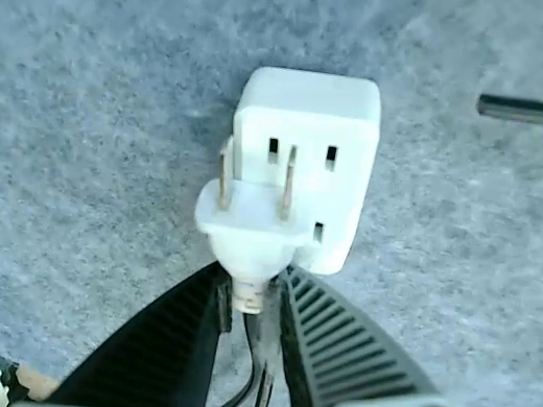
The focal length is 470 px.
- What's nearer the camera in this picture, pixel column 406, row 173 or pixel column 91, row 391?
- pixel column 91, row 391
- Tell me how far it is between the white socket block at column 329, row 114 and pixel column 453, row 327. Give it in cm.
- 8.4 cm
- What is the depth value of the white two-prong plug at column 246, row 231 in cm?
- 10.5 cm
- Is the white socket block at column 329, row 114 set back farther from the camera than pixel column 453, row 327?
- no
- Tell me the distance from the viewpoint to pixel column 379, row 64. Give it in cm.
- 10.1 cm
